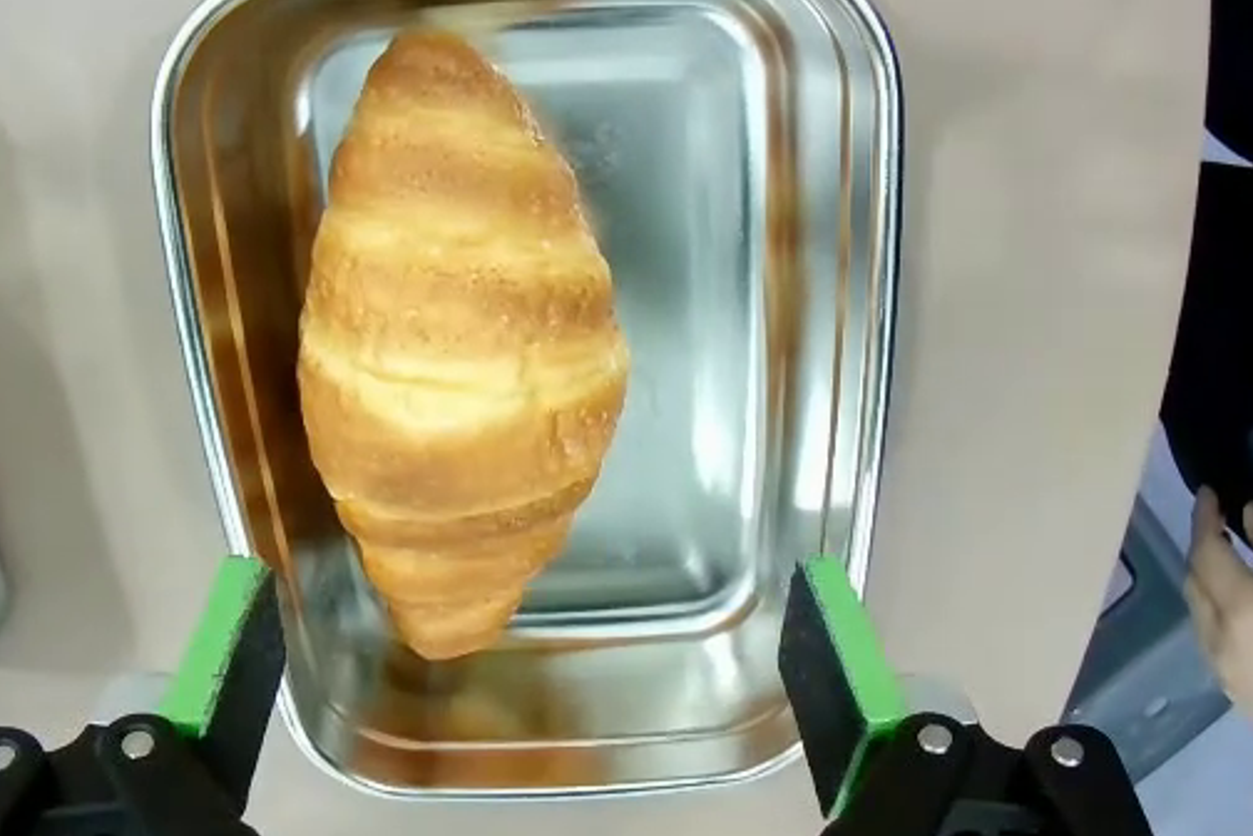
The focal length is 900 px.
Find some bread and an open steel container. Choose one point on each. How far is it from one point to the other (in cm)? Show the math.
Bread: at (461, 347), depth ≈ 16.2 cm
Open steel container: at (863, 210), depth ≈ 15.2 cm
Difference across the image ≈ 7.6 cm
Depth difference = 16.2 − 15.2 = 1.0 cm
Total distance = √(difference across the image² + depth difference²) = √(7.6² + 1.0²) = 7.7 cm
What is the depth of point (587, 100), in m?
0.19
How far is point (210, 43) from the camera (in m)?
0.14
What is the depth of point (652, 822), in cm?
27.2
